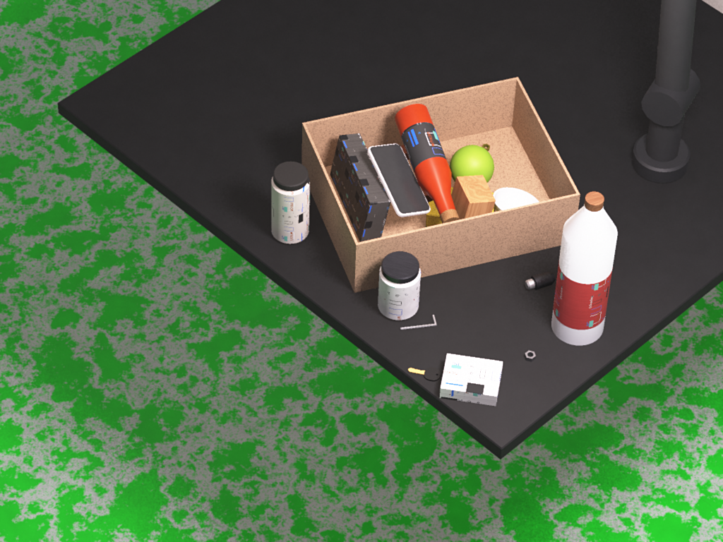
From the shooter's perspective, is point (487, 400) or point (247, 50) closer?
point (487, 400)

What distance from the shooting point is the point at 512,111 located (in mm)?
4654

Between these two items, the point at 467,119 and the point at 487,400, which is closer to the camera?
the point at 487,400

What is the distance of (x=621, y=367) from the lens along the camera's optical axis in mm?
5462

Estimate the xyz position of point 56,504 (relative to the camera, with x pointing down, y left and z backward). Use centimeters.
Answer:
(46.7, 60.9, -518.3)

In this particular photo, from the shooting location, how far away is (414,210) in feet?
14.505

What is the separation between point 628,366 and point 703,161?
0.916m

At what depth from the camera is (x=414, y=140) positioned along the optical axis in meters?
4.463

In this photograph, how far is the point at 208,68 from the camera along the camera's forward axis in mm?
4765

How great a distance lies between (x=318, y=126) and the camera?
452.1 centimetres

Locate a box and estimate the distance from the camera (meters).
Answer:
[471, 380], 4.253 meters

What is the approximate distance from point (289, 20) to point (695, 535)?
4.314 feet

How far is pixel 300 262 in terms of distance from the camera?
175.29 inches

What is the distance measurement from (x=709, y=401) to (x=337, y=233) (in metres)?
1.285

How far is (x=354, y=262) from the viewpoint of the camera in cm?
436.3

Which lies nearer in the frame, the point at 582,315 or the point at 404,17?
the point at 582,315

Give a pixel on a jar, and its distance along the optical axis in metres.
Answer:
[399, 286], 4.302 metres

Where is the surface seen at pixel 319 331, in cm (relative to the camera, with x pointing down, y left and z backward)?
(12.8, 8.9, -550.6)

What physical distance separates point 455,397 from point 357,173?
0.456m
